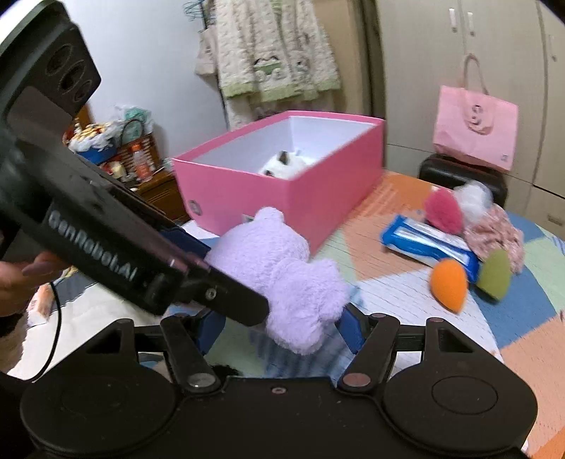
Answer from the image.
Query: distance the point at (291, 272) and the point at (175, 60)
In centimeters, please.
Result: 157.2
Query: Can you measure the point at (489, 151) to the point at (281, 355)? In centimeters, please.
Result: 93.5
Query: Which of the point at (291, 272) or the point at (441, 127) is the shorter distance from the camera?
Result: point at (291, 272)
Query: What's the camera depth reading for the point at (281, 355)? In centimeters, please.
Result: 20.9
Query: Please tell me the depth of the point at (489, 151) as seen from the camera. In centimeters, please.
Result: 63.8
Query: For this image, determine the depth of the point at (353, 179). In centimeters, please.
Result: 34.2
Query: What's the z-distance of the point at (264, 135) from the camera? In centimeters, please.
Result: 46.4
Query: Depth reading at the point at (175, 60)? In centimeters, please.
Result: 113.6
